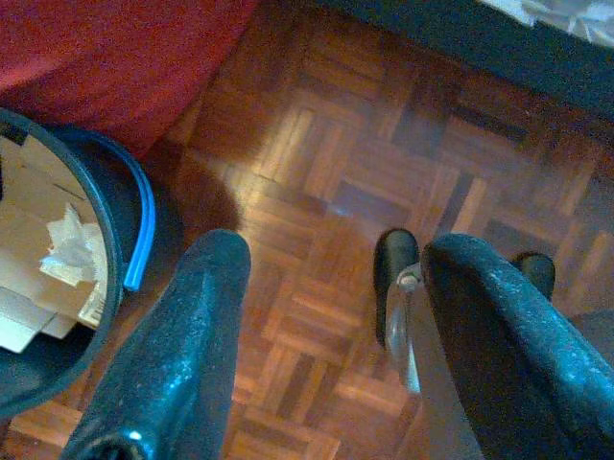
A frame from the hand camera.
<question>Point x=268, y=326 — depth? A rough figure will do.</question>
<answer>0.67 m</answer>
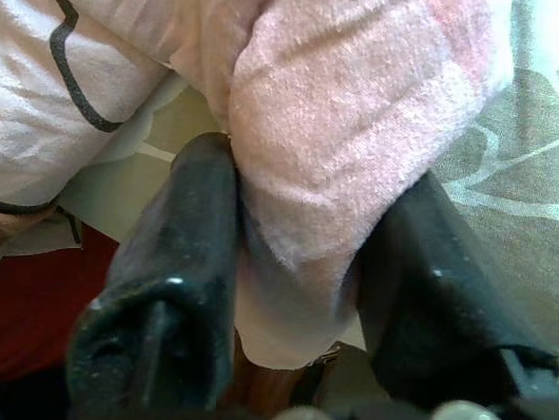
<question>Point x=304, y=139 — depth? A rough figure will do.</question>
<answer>0.06 m</answer>
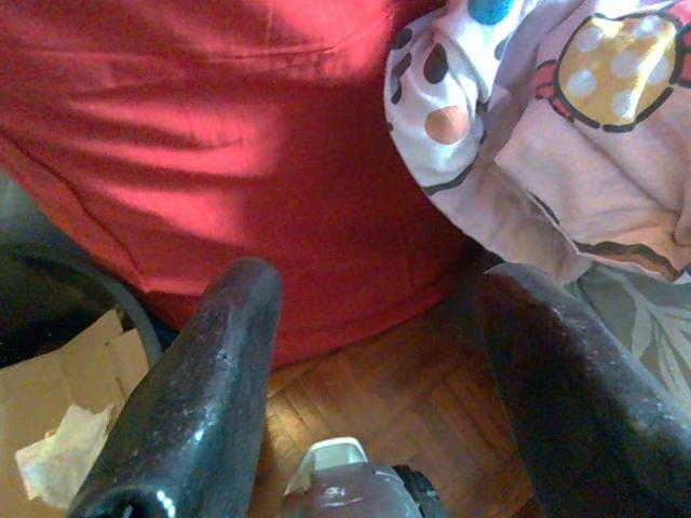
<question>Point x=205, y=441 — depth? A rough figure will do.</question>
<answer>0.06 m</answer>
